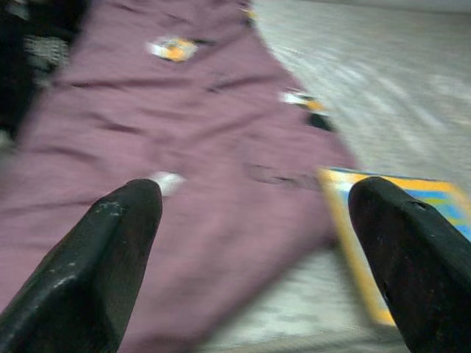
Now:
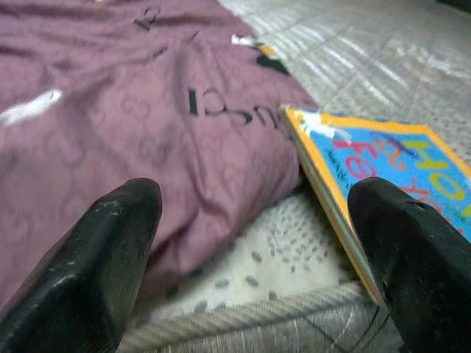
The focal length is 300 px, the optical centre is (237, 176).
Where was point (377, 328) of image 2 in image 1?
out of view
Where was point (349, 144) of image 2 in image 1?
hidden
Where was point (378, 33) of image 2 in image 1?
[421, 67]
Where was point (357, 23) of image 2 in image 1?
[400, 56]
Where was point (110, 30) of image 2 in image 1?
[190, 99]
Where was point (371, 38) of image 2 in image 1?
[413, 75]
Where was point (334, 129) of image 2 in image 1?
hidden
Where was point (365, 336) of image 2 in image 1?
out of view
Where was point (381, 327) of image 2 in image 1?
out of view
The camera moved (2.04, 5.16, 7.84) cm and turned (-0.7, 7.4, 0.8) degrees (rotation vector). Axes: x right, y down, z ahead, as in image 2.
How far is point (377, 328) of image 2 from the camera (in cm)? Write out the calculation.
Same point in image 1: out of view, so can't triangulate
Depth ≈ 16.8 cm
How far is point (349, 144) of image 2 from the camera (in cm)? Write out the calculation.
Same point in image 1: hidden, so can't triangulate
Depth ≈ 22.5 cm
